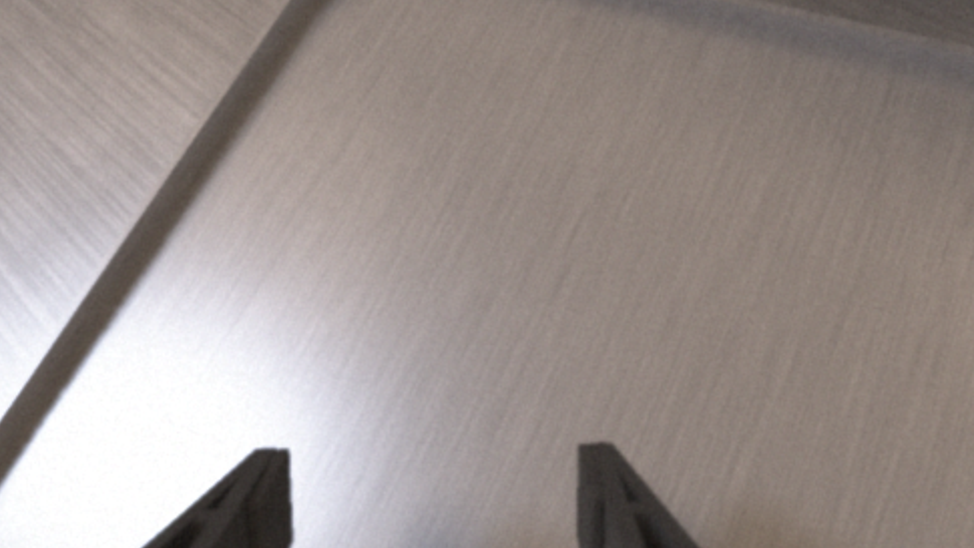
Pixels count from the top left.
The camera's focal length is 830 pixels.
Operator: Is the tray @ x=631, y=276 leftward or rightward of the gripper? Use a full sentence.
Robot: The lateral correction needed for the tray is to the right.
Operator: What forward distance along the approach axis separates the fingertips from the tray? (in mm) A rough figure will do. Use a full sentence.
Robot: Only counting the approach direction, the tray is forward of the fingertip plane by 47 mm.
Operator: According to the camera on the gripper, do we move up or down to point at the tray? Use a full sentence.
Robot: To aim directly at the tray, the end effector must shift, in its own camera frame, up.
